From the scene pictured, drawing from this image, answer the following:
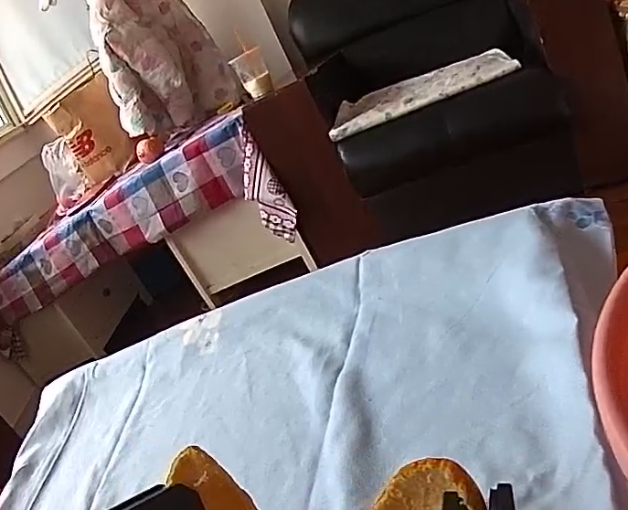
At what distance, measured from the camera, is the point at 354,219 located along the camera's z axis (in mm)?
1490

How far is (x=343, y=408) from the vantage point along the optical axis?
0.995 ft

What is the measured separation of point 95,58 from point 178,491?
2.321 m

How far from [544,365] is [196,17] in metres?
1.892

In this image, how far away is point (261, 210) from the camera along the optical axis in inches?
59.71

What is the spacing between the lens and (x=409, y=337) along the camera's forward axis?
32.9 centimetres

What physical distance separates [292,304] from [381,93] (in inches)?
47.28

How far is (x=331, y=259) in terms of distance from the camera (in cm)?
156.8

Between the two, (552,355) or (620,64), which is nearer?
(552,355)

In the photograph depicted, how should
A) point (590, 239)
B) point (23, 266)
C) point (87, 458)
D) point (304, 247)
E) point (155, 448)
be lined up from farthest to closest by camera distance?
point (23, 266) → point (304, 247) → point (87, 458) → point (155, 448) → point (590, 239)

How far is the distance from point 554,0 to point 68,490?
1.295 meters

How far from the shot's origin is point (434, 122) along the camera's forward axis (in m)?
1.311

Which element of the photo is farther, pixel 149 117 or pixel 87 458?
pixel 149 117

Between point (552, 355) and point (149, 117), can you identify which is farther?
point (149, 117)

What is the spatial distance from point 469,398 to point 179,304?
6.340 feet

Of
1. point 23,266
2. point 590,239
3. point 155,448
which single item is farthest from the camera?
point 23,266

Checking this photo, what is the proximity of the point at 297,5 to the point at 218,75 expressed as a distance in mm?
352

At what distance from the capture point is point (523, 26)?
55.32 inches

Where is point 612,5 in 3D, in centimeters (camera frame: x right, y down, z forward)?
(66.6, -64.9, 115.1)

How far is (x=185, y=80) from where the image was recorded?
5.834 ft

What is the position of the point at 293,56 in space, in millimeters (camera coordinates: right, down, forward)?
(-105, -714, 1957)

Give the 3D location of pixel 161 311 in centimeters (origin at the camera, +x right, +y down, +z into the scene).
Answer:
(-60.7, 19.6, 216.3)

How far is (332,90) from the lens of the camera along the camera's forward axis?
1.521m
